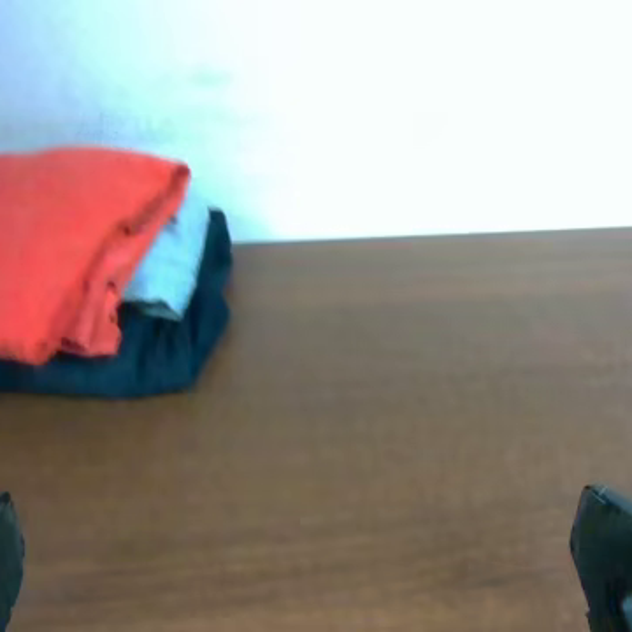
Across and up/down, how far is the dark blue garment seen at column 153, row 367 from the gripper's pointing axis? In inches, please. 3.9 inches left and 5.0 inches down
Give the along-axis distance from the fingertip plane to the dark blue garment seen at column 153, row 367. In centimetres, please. around 25.8 centimetres
